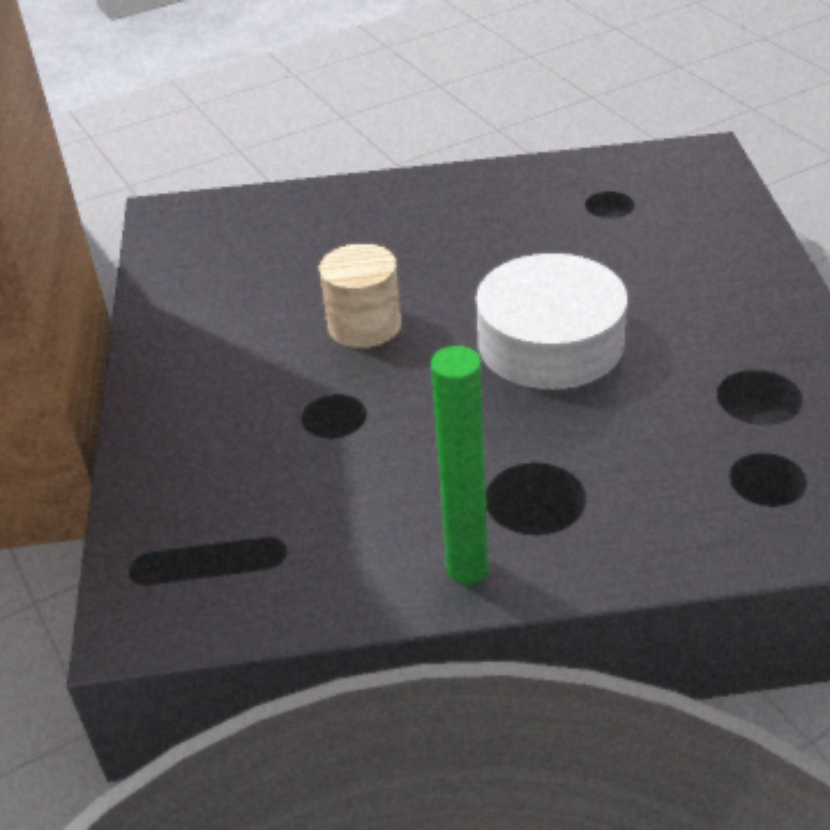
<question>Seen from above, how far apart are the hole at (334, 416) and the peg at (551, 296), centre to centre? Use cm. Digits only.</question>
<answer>6</answer>
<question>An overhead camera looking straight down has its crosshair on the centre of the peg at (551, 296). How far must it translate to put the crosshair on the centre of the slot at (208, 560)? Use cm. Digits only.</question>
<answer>11</answer>
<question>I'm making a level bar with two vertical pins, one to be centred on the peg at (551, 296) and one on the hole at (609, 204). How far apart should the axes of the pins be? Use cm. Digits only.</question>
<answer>7</answer>
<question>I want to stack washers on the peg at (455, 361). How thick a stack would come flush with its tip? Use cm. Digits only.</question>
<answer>6</answer>
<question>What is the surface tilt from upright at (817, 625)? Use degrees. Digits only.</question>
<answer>0</answer>
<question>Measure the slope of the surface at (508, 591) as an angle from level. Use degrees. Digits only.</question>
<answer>0</answer>
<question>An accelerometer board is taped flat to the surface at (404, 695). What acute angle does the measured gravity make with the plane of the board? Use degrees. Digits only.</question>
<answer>9</answer>
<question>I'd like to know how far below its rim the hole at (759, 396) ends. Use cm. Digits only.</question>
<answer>1</answer>
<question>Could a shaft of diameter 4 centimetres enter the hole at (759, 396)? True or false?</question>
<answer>false</answer>
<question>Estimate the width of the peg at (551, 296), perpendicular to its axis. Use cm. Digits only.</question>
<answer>4</answer>
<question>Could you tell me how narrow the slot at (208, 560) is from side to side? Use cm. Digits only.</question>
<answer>1</answer>
